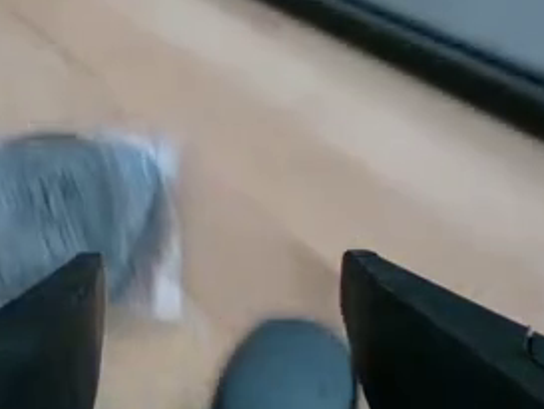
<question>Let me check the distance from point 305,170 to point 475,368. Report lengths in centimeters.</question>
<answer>Approximately 20.8 cm.</answer>
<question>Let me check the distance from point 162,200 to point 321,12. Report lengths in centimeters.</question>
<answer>Approximately 16.1 cm.</answer>
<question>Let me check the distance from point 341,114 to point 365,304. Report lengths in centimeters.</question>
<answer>Approximately 21.4 cm.</answer>
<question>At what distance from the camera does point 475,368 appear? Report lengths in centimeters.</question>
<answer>It's 7.4 cm away.</answer>
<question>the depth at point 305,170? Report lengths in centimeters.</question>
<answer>Around 27.9 cm.</answer>
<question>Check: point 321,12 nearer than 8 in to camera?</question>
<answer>no</answer>
